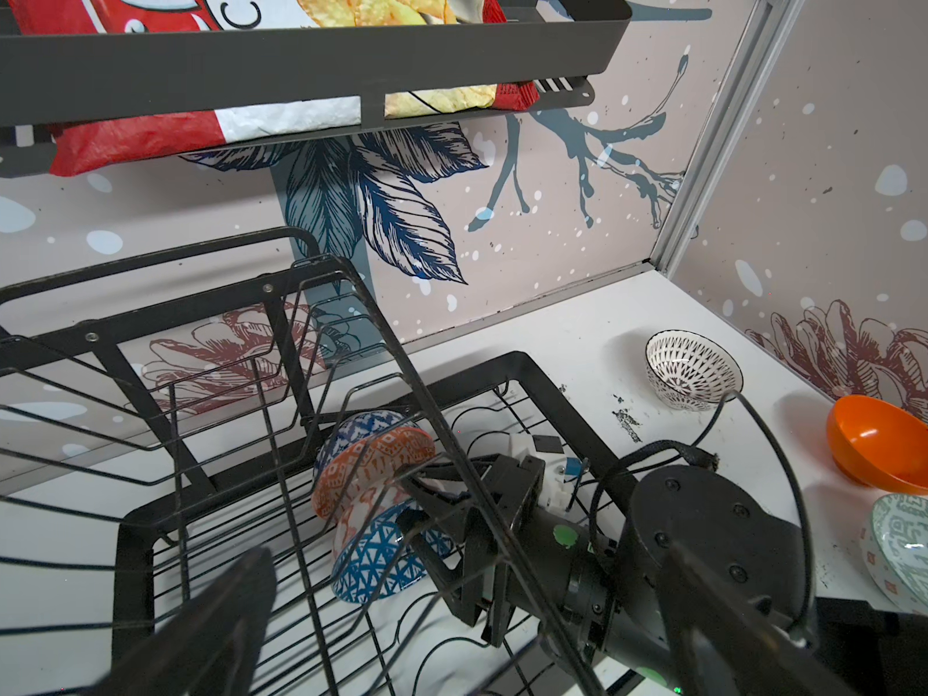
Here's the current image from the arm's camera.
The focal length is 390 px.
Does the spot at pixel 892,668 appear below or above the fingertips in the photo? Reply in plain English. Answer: In the photo, the spot at pixel 892,668 is below the fingertips.
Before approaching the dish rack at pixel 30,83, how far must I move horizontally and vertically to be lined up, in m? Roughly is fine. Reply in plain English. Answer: Aiming the tool tip at the dish rack at pixel 30,83 without moving forward requires 0.18 metres to the left and 0.10 metres up.
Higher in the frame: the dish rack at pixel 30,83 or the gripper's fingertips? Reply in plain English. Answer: In the frame, the dish rack at pixel 30,83 appears higher than the gripper's fingertips.
